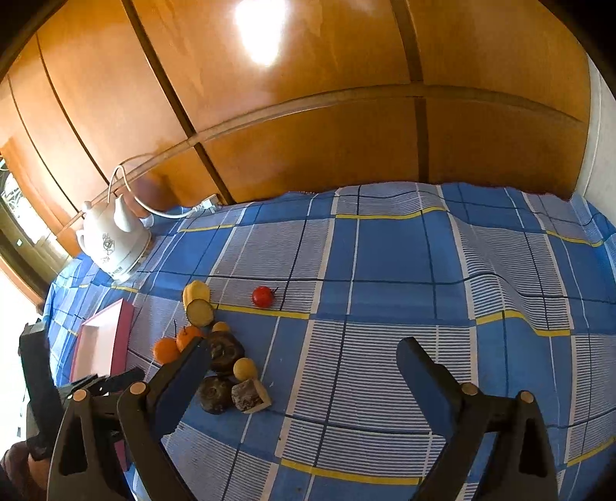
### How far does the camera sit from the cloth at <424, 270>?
9.6 in.

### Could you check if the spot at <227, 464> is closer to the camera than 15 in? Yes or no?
yes

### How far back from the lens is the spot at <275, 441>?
I'd estimate 7.0 in.

